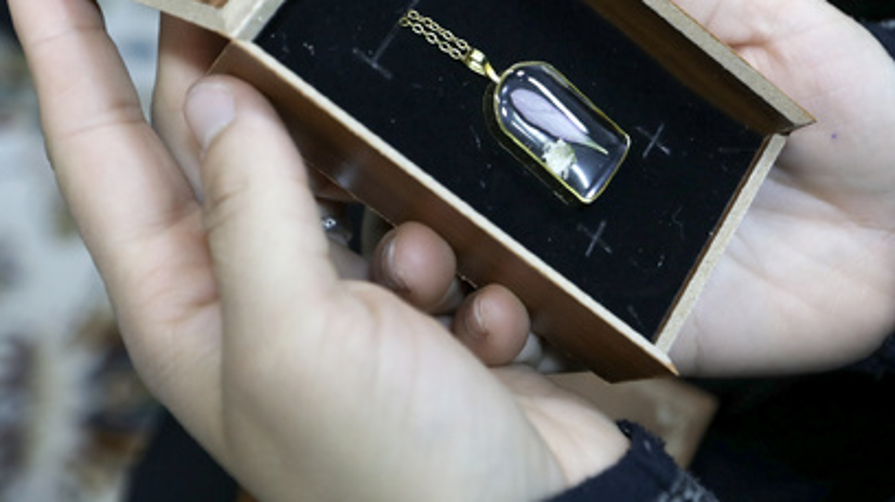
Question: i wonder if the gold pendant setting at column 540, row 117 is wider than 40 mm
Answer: No.

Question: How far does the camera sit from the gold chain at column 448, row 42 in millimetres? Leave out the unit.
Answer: 268

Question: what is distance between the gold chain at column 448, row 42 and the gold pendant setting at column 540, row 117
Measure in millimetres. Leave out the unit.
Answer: 24

